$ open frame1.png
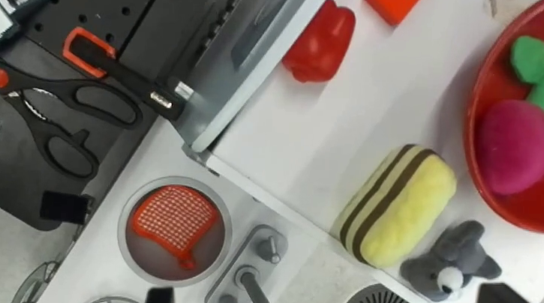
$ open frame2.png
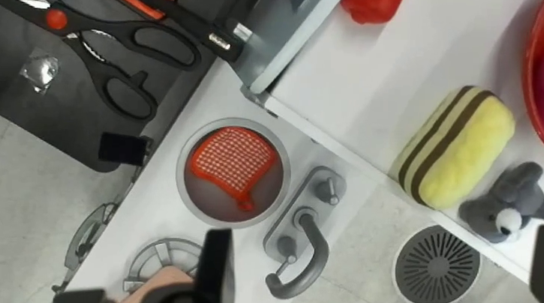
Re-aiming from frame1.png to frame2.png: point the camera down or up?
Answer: down
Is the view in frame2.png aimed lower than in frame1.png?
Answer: yes
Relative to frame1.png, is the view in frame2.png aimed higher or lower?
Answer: lower
